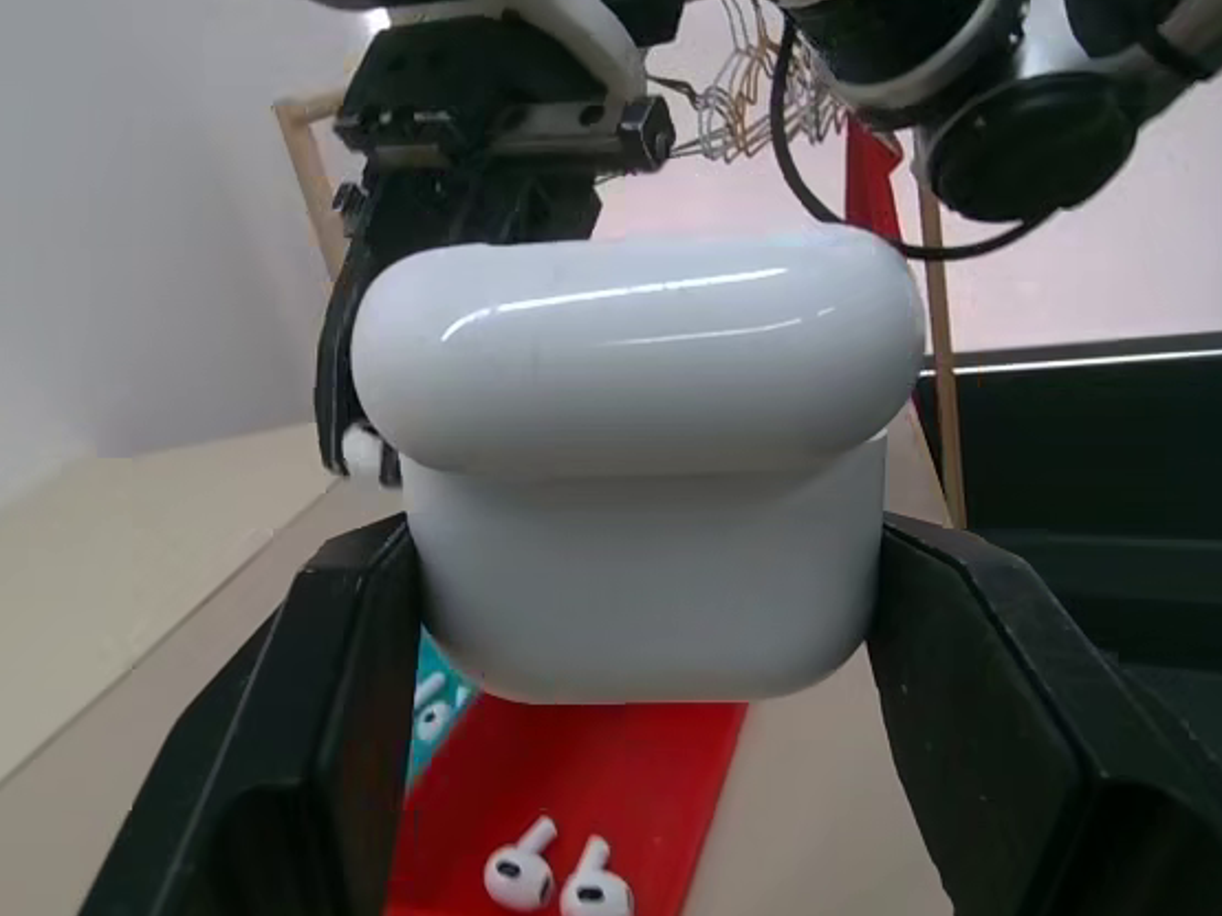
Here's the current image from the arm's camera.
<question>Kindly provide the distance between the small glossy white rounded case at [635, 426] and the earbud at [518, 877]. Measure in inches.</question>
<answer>7 in.</answer>
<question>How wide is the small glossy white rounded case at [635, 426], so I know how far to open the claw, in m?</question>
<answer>0.05 m.</answer>
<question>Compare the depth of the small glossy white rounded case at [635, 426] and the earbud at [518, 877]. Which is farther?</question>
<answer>The earbud.</answer>
